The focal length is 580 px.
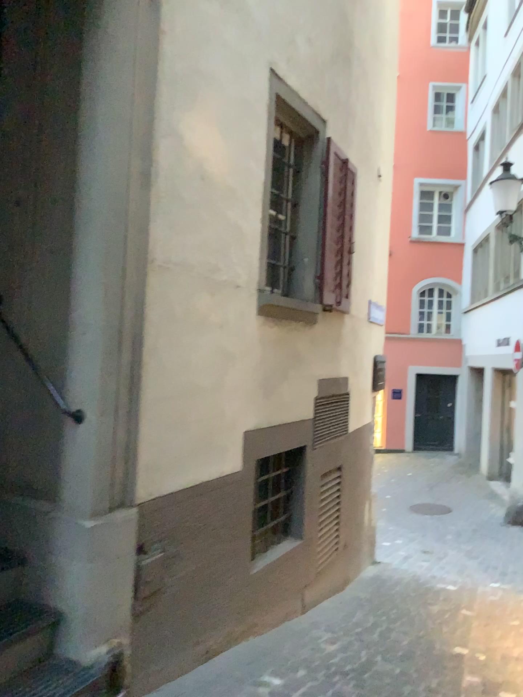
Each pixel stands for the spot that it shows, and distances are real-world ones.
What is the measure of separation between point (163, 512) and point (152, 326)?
2.92ft

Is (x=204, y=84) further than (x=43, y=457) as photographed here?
Yes

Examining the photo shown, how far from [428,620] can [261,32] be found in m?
4.46

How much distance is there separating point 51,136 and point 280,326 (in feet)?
6.10

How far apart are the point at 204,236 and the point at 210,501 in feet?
4.65

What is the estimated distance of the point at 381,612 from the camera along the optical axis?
469cm

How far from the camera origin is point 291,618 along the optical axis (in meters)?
4.22

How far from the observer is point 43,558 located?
240 cm

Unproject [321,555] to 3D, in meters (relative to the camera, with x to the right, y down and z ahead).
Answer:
(0.49, 1.74, 4.70)

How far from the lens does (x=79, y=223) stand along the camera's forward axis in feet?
7.95

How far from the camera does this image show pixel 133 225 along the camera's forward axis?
8.25 feet

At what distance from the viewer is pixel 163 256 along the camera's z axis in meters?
2.73

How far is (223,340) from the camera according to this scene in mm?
3217

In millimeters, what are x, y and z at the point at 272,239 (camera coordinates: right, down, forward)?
(80, -677, 3875)

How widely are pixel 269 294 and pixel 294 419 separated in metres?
0.94

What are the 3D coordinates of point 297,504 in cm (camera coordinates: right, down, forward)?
(26, 118, 421)

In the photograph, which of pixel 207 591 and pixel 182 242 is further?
pixel 207 591

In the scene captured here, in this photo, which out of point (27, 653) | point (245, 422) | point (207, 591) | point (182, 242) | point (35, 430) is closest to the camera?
point (27, 653)

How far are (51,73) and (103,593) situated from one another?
229 cm

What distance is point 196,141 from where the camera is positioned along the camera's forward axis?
2.91 m

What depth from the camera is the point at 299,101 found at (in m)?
4.02

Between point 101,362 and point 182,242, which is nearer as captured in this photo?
point 101,362

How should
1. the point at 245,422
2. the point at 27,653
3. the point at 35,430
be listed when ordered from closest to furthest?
the point at 27,653, the point at 35,430, the point at 245,422
